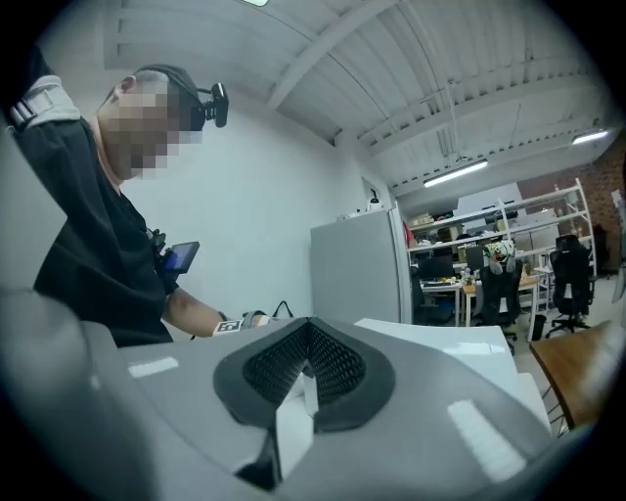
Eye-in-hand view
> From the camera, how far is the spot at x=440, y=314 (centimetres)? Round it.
141 centimetres
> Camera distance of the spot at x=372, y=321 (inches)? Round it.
19 inches
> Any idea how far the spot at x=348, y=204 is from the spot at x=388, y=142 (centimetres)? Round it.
122 centimetres
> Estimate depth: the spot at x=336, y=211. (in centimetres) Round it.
142 centimetres
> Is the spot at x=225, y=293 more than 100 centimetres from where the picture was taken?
no
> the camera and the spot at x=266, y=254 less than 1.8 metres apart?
yes
